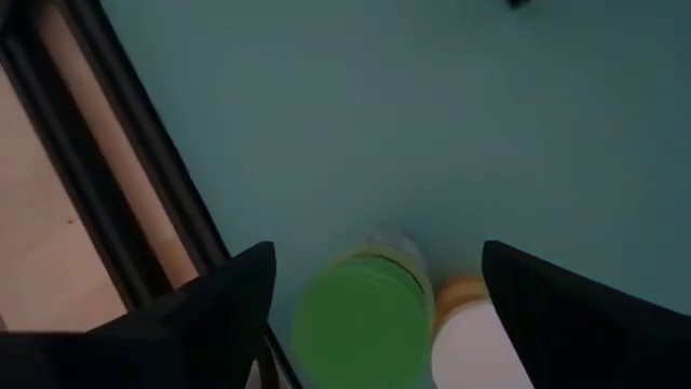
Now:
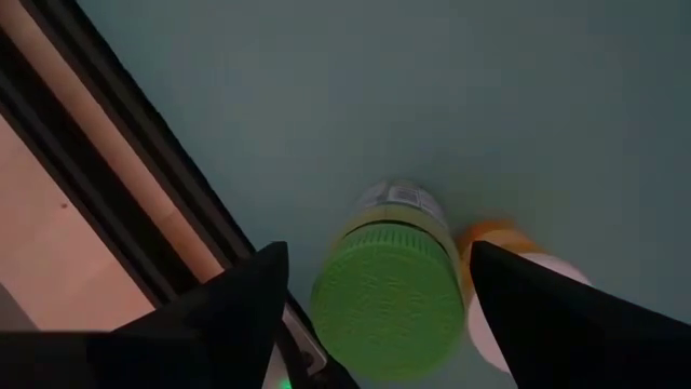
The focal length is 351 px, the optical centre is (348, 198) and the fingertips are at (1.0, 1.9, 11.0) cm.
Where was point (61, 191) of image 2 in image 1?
[70, 208]
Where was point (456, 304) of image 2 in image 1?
[424, 336]
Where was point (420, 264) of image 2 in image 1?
[398, 294]
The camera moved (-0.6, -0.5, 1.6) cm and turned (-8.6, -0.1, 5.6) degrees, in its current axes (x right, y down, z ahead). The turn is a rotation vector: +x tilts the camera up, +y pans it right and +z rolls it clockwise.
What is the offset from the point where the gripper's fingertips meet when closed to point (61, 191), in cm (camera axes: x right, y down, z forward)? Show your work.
Same point in image 1: (70, 208)
Lens distortion: small
Corrected for the turn = (70, 208) rotated by (8.6, 0.1, -5.6) degrees = (70, 182)
Disparity in x = 70 - 61 = 9 px, too small to triangulate
Depth ~ 20.3 cm
Right of the camera ~ -16.9 cm
Down from the camera ~ -0.4 cm
Offset = (right, down, depth) - fingertips = (-16.9, -0.4, 20.3) - (1.0, 1.9, 11.0) = (-17.9, -2.3, 9.3) cm
Would closing now pinch that exact spot? no
